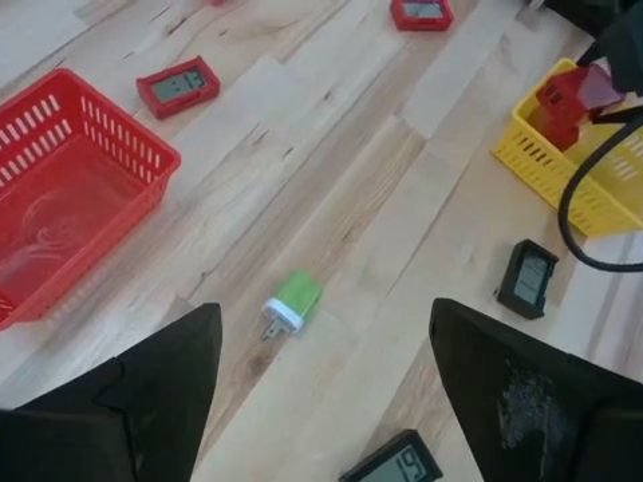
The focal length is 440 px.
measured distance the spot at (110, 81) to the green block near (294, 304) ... 254 millimeters.
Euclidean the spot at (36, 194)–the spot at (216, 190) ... 133 millimeters.
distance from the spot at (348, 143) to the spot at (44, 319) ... 285 millimeters.
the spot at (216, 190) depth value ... 352 millimeters.
